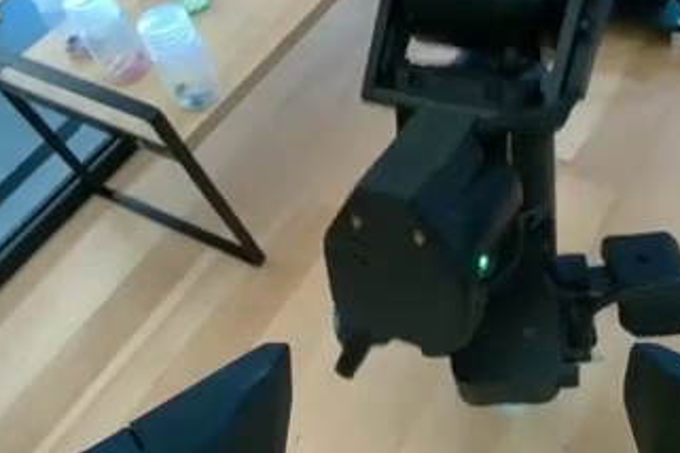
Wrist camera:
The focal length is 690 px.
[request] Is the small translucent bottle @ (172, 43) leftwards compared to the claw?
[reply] yes
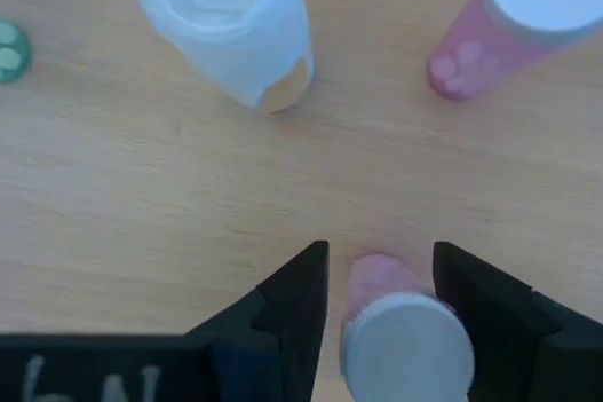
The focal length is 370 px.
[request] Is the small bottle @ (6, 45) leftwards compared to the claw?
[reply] yes
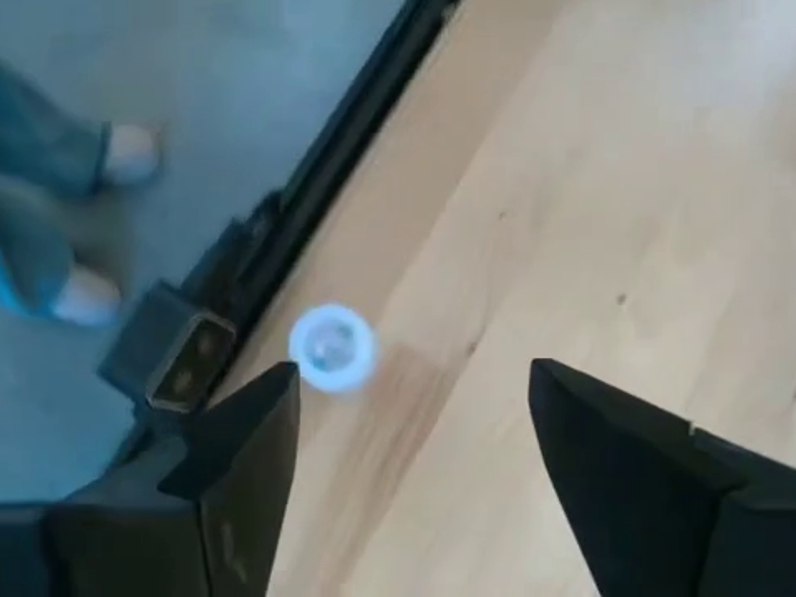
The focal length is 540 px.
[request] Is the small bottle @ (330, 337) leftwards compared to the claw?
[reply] yes
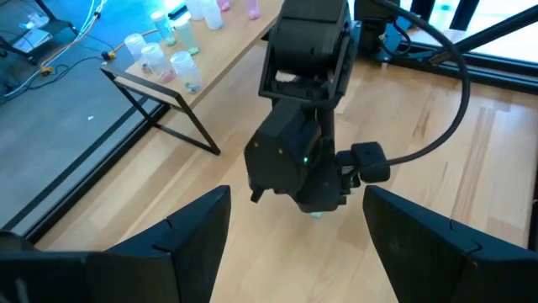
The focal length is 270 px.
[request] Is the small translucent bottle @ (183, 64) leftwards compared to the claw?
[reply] yes
